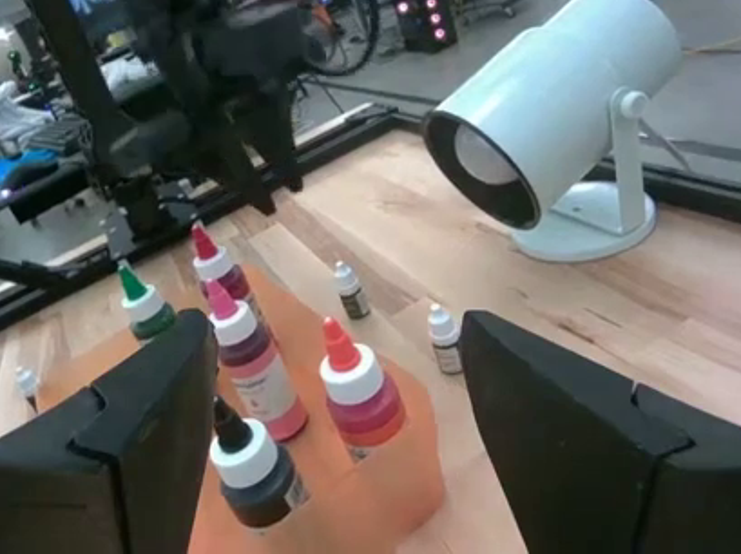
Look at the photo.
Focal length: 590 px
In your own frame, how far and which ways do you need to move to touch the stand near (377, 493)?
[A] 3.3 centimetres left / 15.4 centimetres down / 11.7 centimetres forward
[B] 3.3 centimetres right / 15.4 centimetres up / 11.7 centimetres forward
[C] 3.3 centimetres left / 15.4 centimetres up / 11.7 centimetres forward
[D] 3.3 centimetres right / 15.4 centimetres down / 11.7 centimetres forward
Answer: [D]
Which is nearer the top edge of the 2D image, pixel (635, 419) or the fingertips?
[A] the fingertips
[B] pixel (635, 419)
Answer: [A]
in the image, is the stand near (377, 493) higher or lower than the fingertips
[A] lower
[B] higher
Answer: [A]
